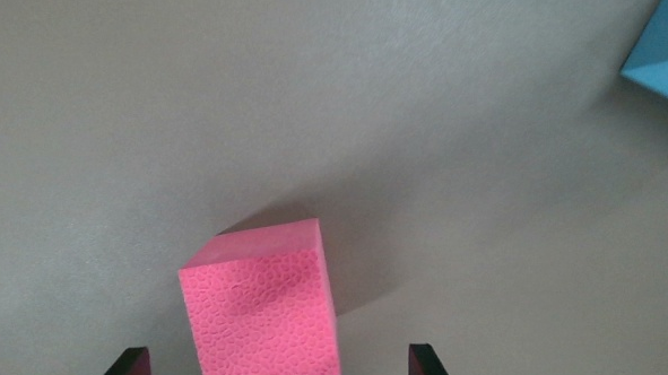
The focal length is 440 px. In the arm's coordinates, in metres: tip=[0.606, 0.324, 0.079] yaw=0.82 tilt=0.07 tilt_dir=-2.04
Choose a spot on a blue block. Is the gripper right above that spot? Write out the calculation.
Blue block: pixel (647, 64)
Where the gripper would land: (286, 325)
Offset right in the image ≈ 0.169 m
Offset up in the image ≈ 0.112 m
Image right, in the arm's axes = (cos(yaw), sin(yaw)) = (cos(0.82), sin(0.82)) = (0.682, 0.731)
Image up, in the arm's axes = (-sin(yaw), cos(yaw)) = (-0.731, 0.682)
Move = offset right × image right + offset up × image up = 0.169 × (0.682, 0.731) + 0.112 × (-0.731, 0.682) = (0.033, 0.200) m
New position = tip + move = (0.606, 0.324) + (0.033, 0.200) = (0.639, 0.524) m
Length of the move = √(0.033² + 0.200²) = 0.203 m
Lined up (within 0.02 m)? 0.203 ≥ 0.02, so no
